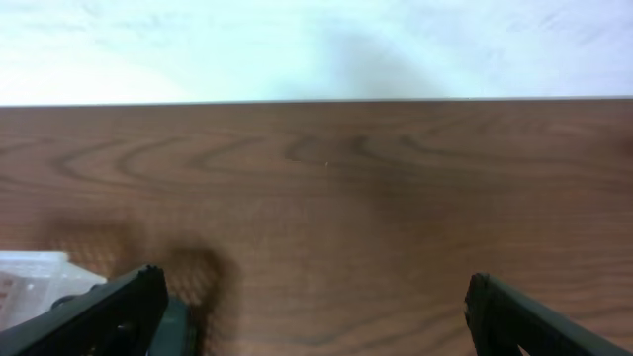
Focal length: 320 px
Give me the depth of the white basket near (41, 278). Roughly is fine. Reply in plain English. The depth is 13 inches.
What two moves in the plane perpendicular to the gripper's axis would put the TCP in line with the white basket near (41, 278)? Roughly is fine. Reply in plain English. You'd move 11 inches to the left and 7 inches down.
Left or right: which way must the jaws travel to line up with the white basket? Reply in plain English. Easy: left.
